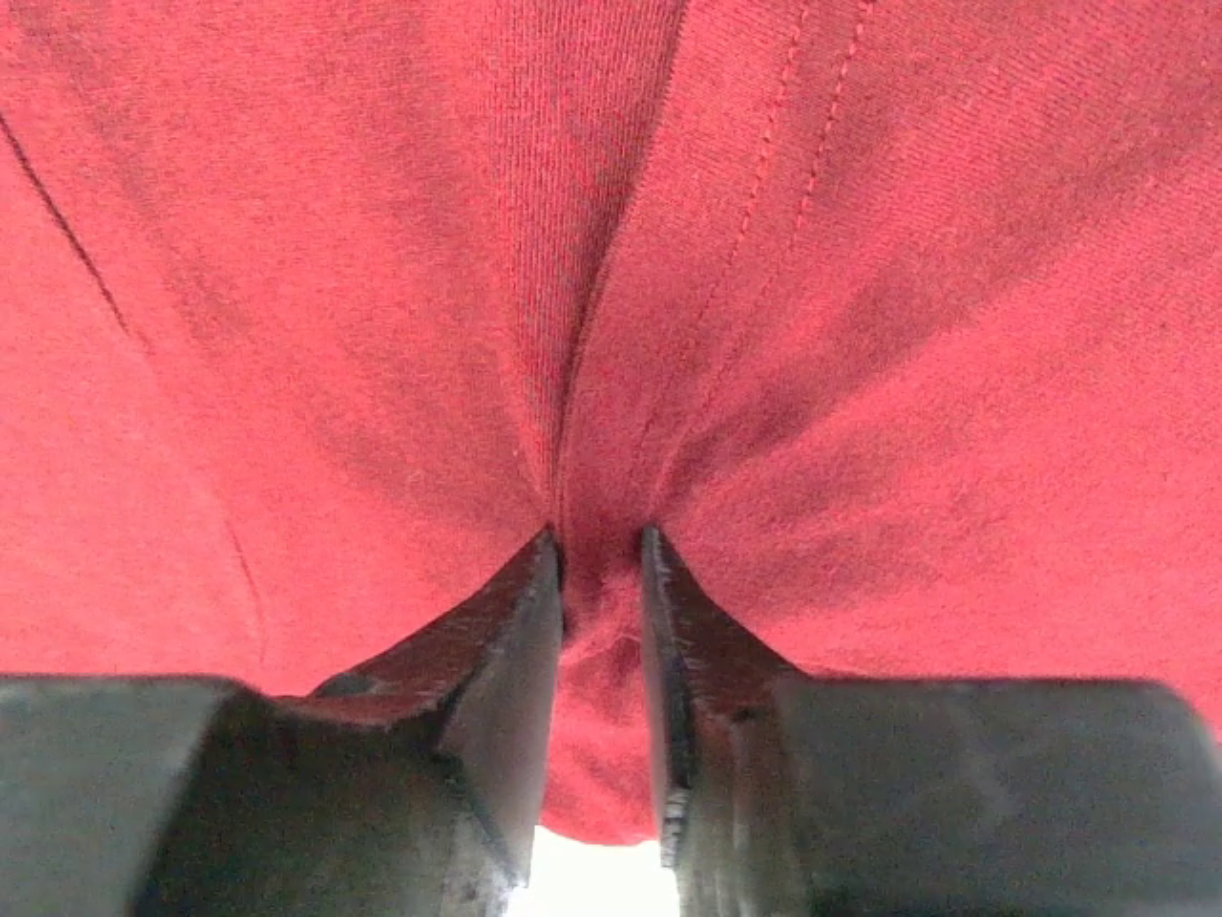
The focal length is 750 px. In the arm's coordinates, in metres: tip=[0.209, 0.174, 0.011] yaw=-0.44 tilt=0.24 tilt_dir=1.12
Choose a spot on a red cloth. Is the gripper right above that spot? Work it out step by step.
Red cloth: pixel (833, 287)
Going straight down, the gripper lands at: (599, 547)
Error right in the picture ≈ 0.038 m
Error up in the picture ≈ 0.056 m
Picture right, in the arm's axes = (cos(yaw), sin(yaw)) = (cos(-0.44), sin(-0.44)) = (0.905, -0.426)
Picture up, in the arm's axes = (-sin(yaw), cos(yaw)) = (0.426, 0.905)
Move = error right * picture right + error up * picture up = 0.038 * (0.905, -0.426) + 0.056 * (0.426, 0.905) = (0.058, 0.034) m
Goal = tip + move = (0.209, 0.174) + (0.058, 0.034) = (0.267, 0.208) m
Length of the move = sqrt(0.058^2 + 0.034^2) = 0.067 m
Lined up (within 0.02 m)? 0.067 >= 0.02, so no
